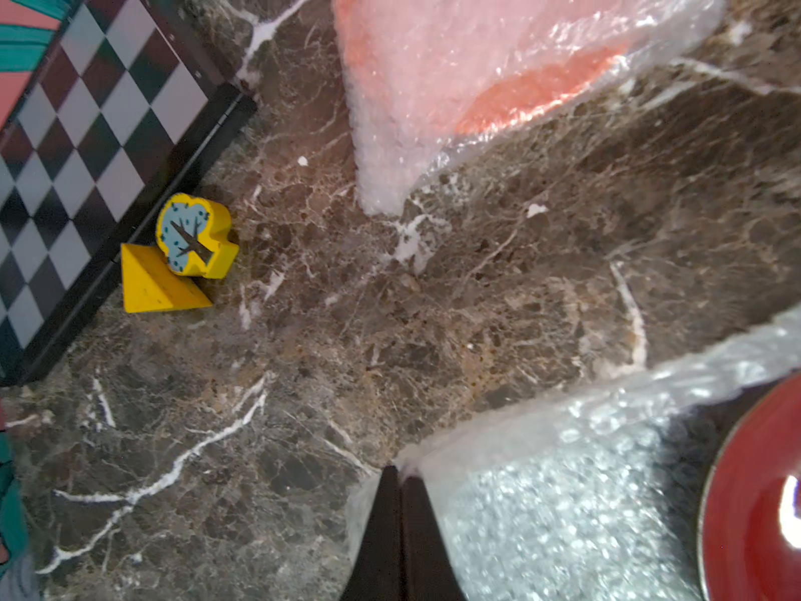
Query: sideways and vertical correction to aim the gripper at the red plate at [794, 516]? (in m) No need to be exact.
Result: 0.14 to the right, 0.04 down
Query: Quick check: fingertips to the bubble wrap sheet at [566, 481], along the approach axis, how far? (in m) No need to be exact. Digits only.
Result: 0.04
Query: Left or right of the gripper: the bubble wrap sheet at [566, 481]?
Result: right
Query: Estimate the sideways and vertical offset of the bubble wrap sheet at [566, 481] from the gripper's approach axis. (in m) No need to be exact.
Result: 0.08 to the right, 0.06 down
